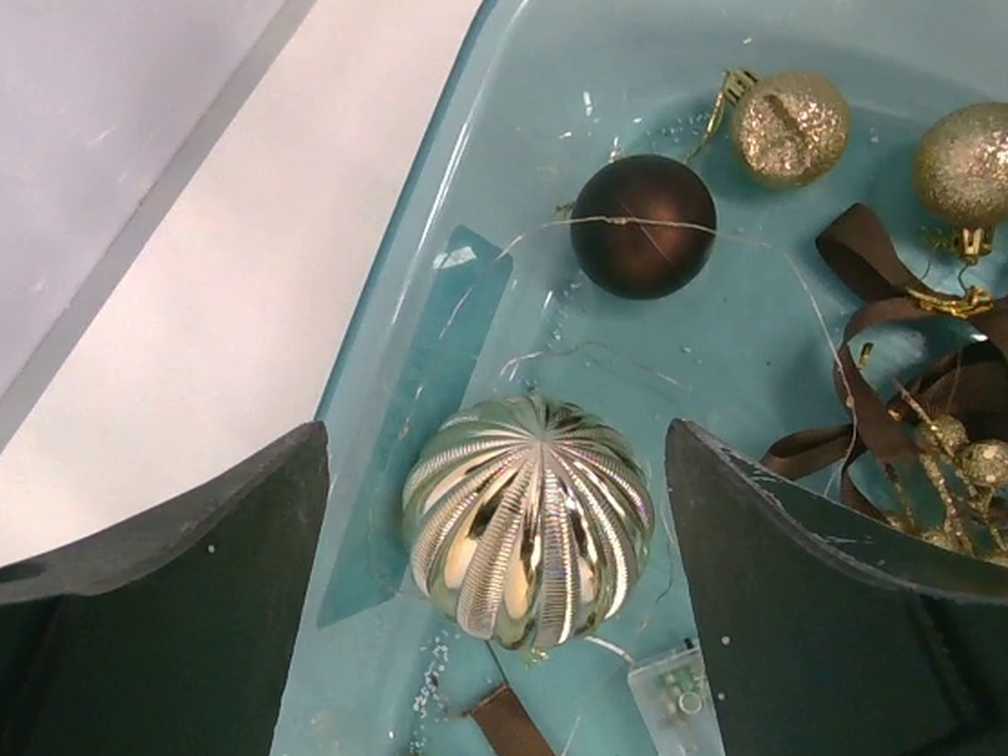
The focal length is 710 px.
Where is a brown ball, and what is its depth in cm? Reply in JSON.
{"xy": [642, 225], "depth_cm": 21.6}
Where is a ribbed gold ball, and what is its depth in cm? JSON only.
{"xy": [528, 521], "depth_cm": 18.8}
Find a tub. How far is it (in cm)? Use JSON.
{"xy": [445, 131], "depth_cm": 19.3}
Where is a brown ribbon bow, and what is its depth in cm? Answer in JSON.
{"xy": [970, 367], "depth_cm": 21.1}
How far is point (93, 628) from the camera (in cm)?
6.4
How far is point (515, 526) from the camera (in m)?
0.188
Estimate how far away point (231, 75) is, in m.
0.321
